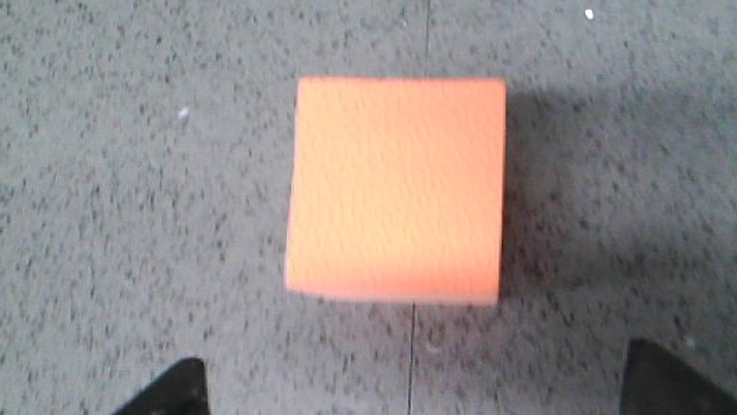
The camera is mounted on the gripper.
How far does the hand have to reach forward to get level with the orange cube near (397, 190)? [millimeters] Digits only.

85

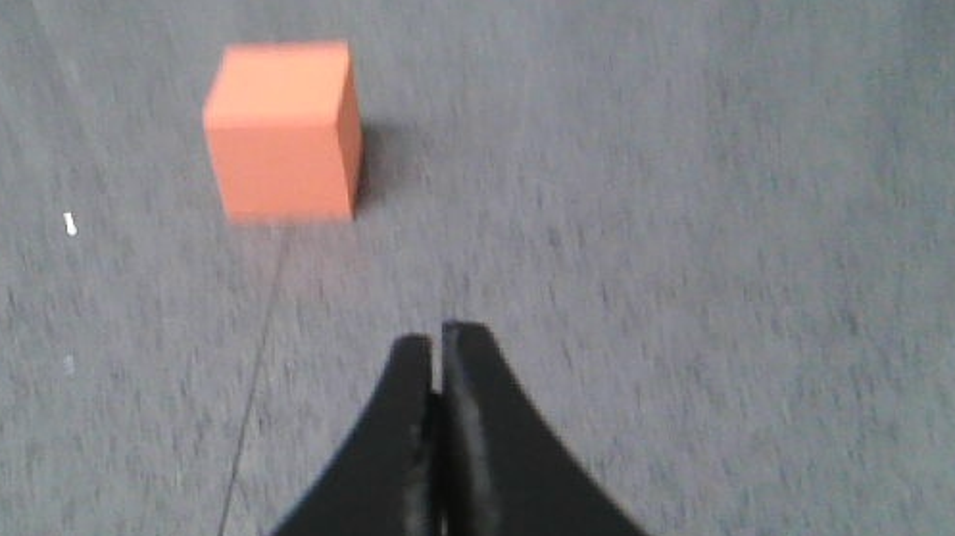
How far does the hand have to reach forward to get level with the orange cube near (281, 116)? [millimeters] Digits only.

300

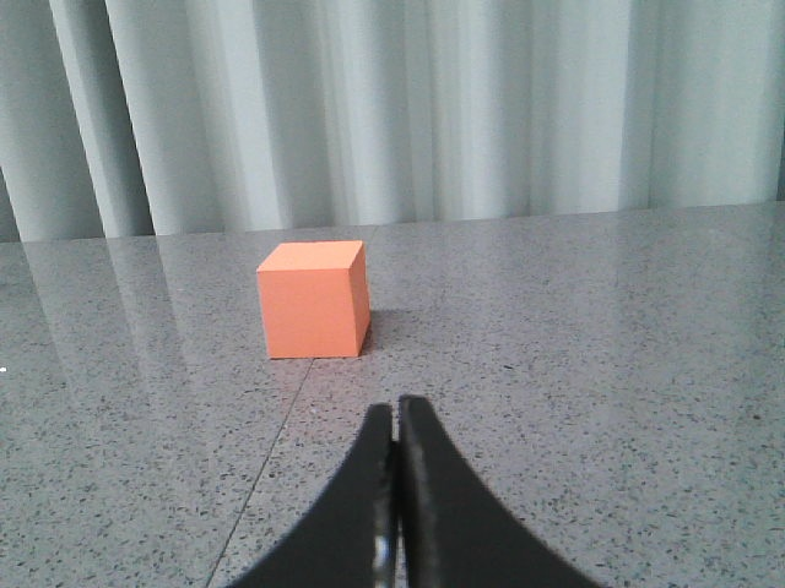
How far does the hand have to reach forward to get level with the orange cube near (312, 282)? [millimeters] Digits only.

256

